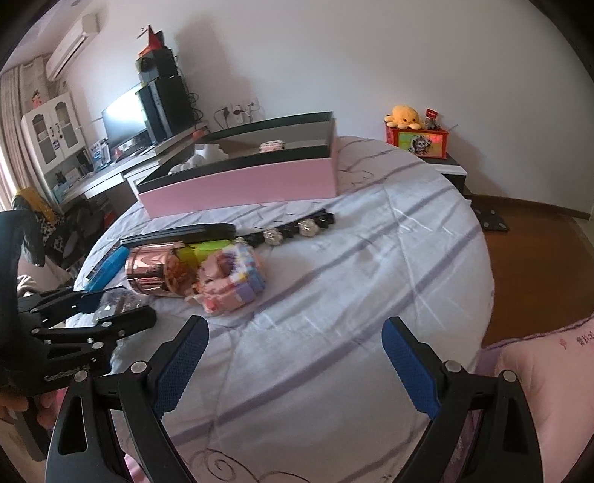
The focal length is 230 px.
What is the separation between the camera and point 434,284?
13.5 cm

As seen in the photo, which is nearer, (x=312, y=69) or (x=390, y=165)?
(x=390, y=165)

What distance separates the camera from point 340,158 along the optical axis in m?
0.324

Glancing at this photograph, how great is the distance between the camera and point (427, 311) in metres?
0.122

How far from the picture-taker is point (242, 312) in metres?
0.149

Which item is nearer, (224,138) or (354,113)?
(224,138)

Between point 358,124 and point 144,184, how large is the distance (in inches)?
48.96

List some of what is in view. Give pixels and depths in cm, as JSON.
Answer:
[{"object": "plush", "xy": [405, 117], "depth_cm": 94.4}, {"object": "jar", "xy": [109, 301], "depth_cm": 14.8}, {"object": "monitor", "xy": [121, 122], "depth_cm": 114.7}]

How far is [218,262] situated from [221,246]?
2.9cm

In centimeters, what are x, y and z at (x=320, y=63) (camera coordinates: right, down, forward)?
(13.3, -98.3, 99.5)

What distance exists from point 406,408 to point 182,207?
1.045 ft

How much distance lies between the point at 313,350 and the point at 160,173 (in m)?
0.359

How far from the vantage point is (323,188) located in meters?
0.241

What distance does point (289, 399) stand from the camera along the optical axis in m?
0.097

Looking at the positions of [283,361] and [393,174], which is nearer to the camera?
[283,361]

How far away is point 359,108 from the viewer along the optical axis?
1.136 meters

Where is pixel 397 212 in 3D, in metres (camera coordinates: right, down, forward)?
(0.094, -0.028, 0.202)

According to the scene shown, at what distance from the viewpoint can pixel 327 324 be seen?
129 mm
